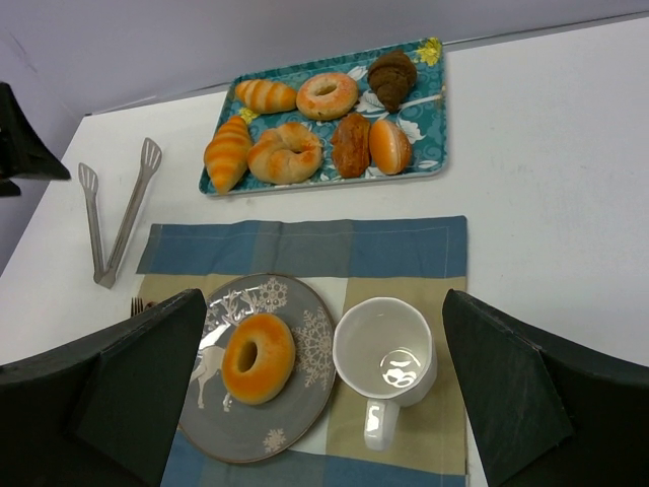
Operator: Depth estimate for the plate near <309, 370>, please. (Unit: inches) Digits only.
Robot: 17.2
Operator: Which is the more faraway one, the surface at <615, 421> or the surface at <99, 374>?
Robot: surface at <99, 374>
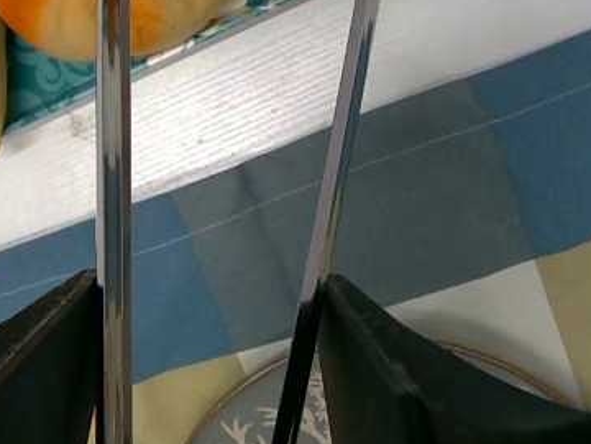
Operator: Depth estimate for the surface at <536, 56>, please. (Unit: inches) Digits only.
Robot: 10.3
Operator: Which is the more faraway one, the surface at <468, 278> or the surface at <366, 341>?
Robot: surface at <468, 278>
